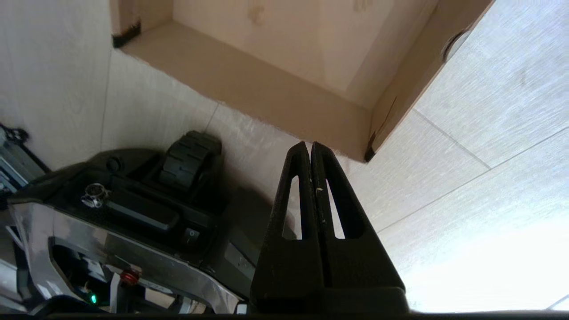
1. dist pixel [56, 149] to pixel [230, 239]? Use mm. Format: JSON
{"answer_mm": 599}
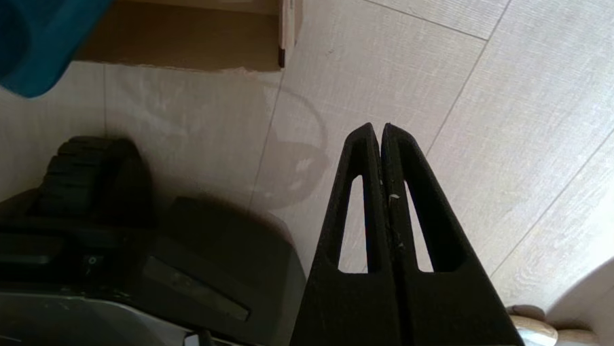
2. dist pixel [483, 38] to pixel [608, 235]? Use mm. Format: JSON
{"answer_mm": 378}
